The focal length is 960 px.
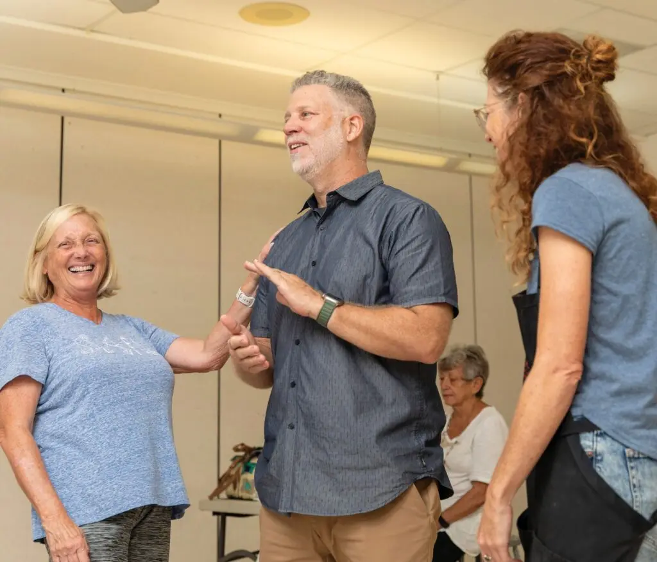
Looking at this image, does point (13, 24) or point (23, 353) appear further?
point (13, 24)

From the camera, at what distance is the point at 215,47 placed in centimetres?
566

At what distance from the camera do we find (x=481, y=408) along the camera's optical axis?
4.96 meters

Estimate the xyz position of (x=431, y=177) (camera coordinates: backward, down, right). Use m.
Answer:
(-8.18, -0.88, 0.88)

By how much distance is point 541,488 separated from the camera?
1.66 meters

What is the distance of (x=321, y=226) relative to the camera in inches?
95.4

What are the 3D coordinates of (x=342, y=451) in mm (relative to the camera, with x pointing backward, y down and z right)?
(-2168, 385, 33)

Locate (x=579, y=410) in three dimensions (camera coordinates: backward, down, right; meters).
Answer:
(-1.63, 0.22, 0.43)

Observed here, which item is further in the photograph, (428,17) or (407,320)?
(428,17)

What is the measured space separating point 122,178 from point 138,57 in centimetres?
111

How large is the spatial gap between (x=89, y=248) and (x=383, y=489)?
1.19 meters

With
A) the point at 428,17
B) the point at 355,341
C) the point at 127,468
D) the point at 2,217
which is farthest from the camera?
the point at 2,217

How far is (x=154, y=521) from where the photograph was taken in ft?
8.39

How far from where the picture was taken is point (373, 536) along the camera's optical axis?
7.00 ft

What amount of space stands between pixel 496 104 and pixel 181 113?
4.46 metres

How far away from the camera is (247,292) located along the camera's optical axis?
2.72 metres

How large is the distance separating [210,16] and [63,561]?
3.50 m

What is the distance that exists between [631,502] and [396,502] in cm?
68

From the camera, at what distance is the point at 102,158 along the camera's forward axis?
21.7 ft

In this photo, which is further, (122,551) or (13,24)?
(13,24)

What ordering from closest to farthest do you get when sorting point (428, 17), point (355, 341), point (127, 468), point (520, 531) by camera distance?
point (520, 531) → point (355, 341) → point (127, 468) → point (428, 17)

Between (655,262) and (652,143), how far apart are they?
261 inches

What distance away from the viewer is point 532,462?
1637mm
